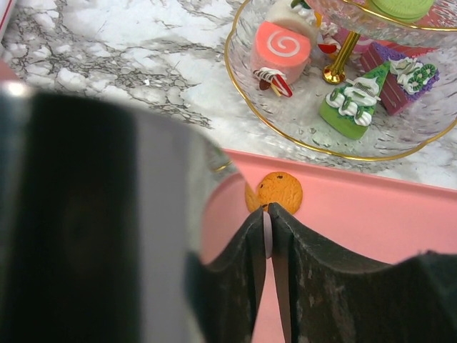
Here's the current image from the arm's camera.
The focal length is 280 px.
After a quarter turn clockwise of the image, which of the round biscuit @ (280, 191) or the pink swirl cake @ (282, 50) lies closer to the right edge?
The pink swirl cake
For a person standing opposite the camera and facing it, which side of the round biscuit @ (280, 191) is the green wedge cake @ (350, 107) on from their point of view, right or left?
Left
On a mirror-reversed display of this view, which side of the round biscuit @ (280, 191) would the green wedge cake @ (350, 107) show up on, left or right?
Left
